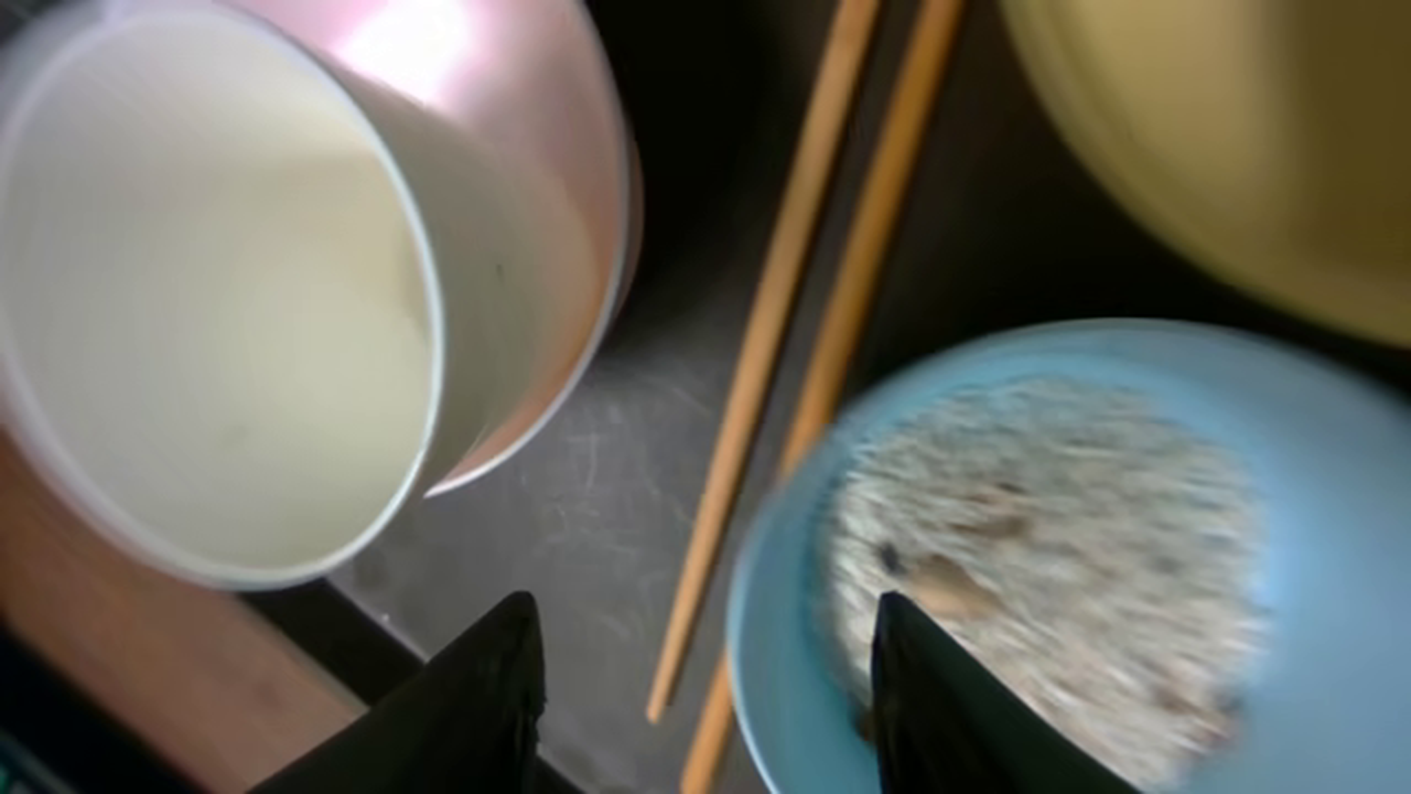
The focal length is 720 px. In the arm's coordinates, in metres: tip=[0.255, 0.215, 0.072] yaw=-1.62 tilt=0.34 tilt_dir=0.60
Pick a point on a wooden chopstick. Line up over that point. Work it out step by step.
Wooden chopstick: pixel (869, 230)
Spot straight below the gripper: (768, 493)
Error right in the picture ≈ 0.021 m
Error up in the picture ≈ 0.059 m
Picture right, in the arm's axes = (cos(yaw), sin(yaw)) = (cos(-1.62), sin(-1.62)) = (-0.049, -0.999)
Picture up, in the arm's axes = (-sin(yaw), cos(yaw)) = (0.999, -0.049)
Move = error right × picture right + error up × picture up = 0.021 × (-0.049, -0.999) + 0.059 × (0.999, -0.049) = (0.058, -0.024) m
New position = tip + move = (0.255, 0.215) + (0.058, -0.024) = (0.313, 0.191) m
Length of the move = √(0.058² + (-0.024)²) = 0.063 m
Lined up before moving (within 0.02 m)? 0.063 ≥ 0.02, so no
